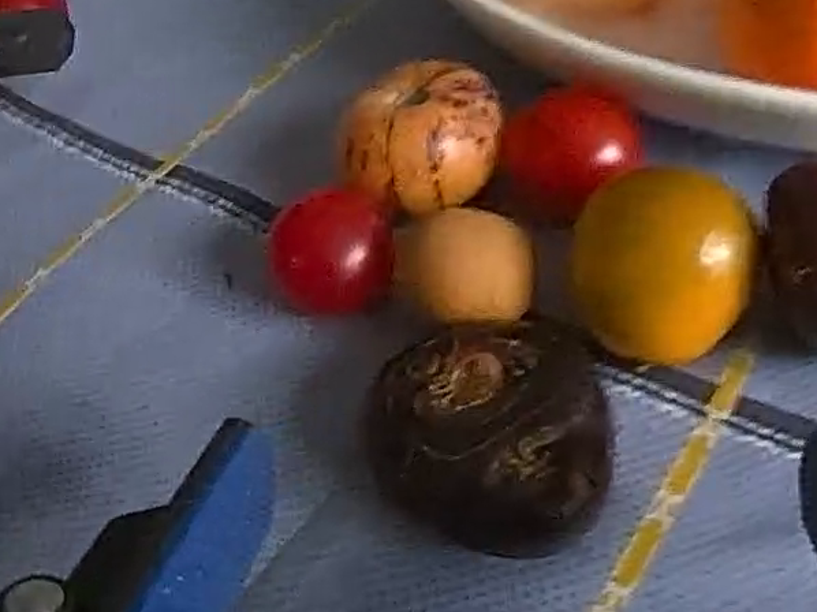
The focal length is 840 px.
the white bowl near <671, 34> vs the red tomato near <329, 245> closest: The red tomato
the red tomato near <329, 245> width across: 0.026m
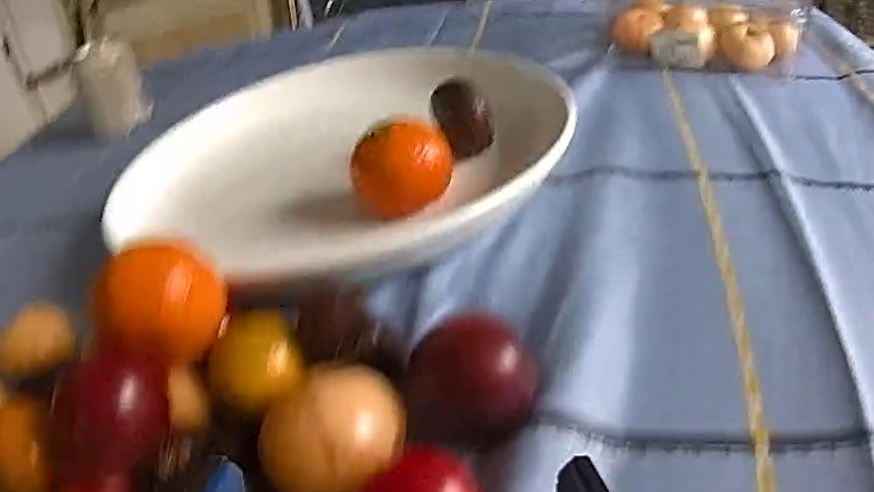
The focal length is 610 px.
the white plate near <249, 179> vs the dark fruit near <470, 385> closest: The dark fruit
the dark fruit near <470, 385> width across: 0.040m
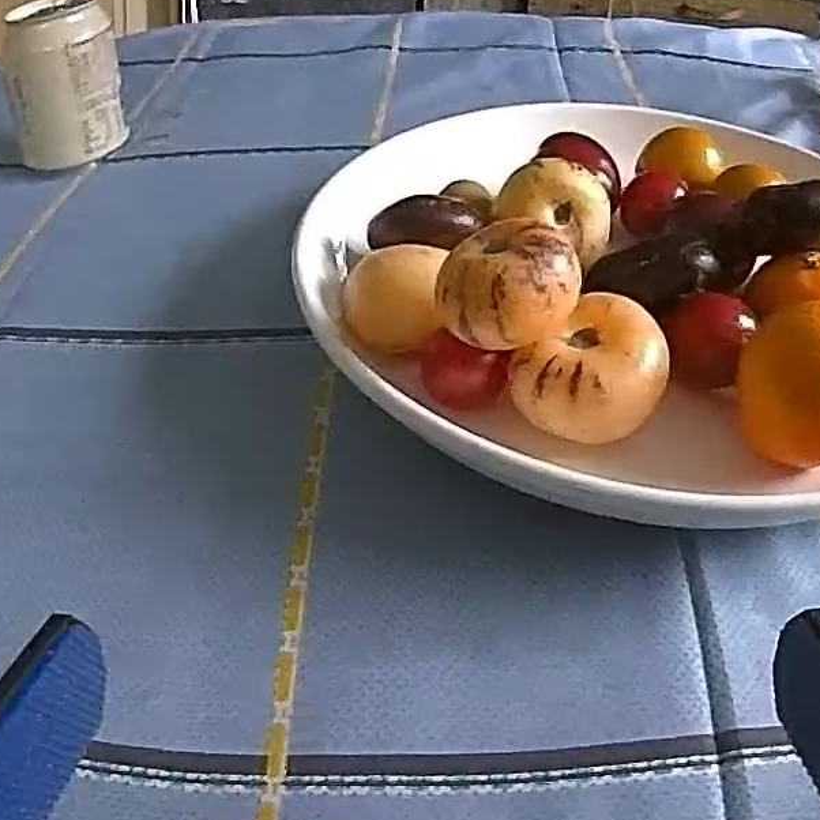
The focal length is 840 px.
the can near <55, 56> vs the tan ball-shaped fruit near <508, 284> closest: The tan ball-shaped fruit
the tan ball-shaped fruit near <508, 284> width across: 0.040m
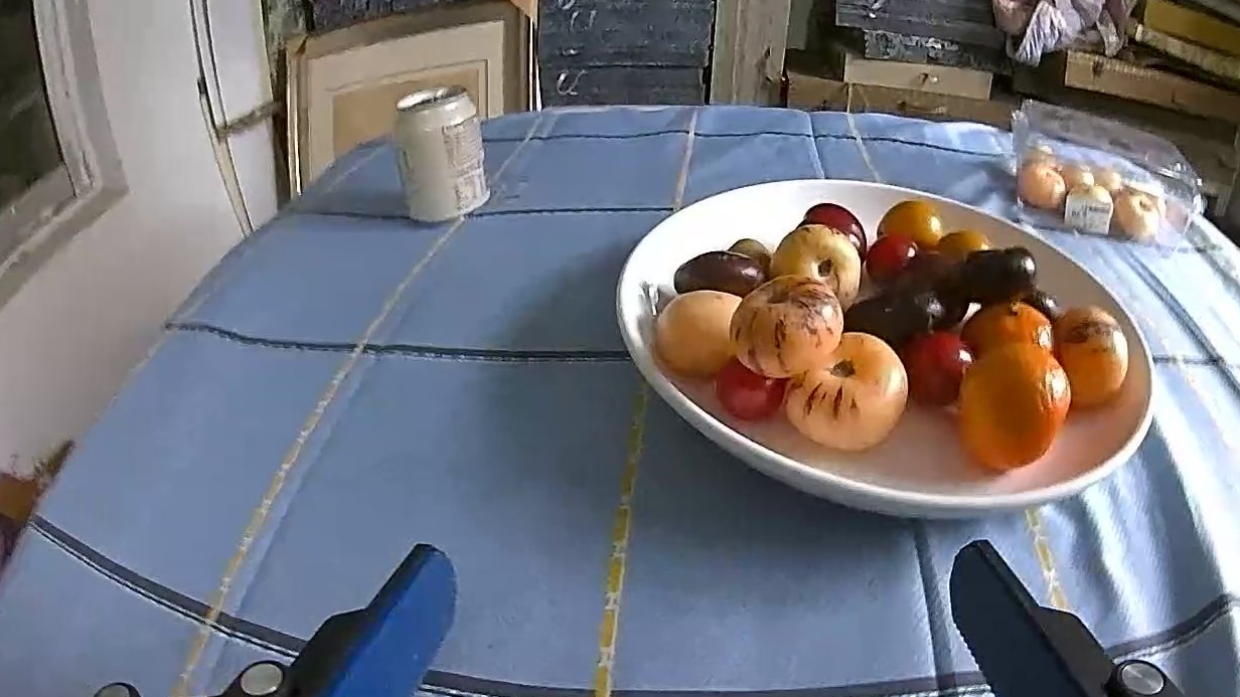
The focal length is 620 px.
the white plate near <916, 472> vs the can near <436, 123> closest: The white plate
